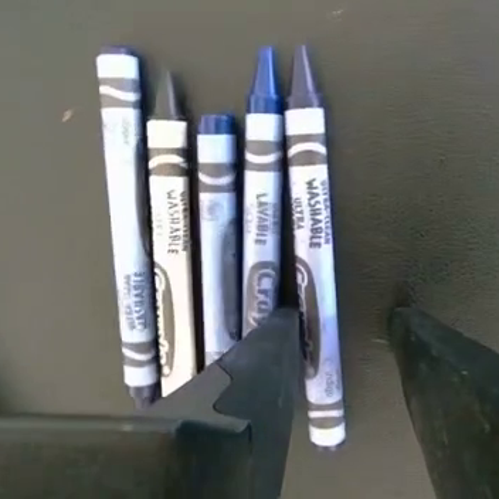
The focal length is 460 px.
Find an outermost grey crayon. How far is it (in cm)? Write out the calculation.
Location: (314, 244)
Endpoints: (300, 47), (328, 447)
Size in pixels = sqrt((328 - 300)**2 + (447 - 47)**2) = 401 px
Actual size ~ 9.2 cm
Depth = focal length * actual size / size in pixels = 460 * 9.2 / 401 = 10.6 cm
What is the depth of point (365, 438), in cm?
11.4
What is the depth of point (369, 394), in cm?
11.1
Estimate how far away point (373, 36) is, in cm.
9.3
